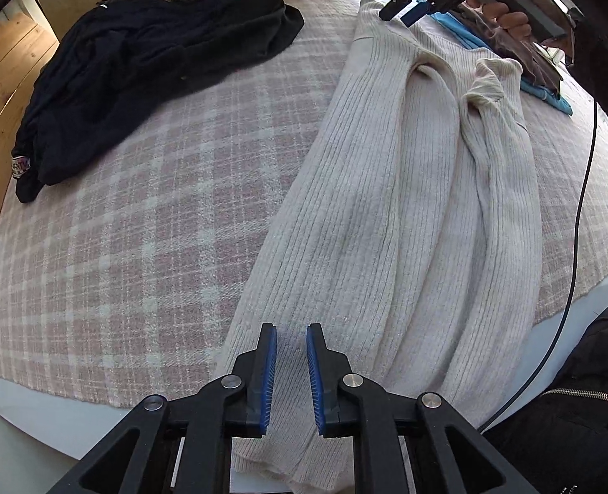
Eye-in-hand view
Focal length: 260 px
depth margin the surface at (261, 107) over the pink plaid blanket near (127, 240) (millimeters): 33
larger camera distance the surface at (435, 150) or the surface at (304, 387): surface at (435, 150)
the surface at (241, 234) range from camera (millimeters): 165
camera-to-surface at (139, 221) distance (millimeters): 166
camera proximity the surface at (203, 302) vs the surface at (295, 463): surface at (295, 463)
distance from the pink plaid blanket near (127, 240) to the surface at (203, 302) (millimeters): 82
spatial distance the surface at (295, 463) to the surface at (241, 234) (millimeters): 146
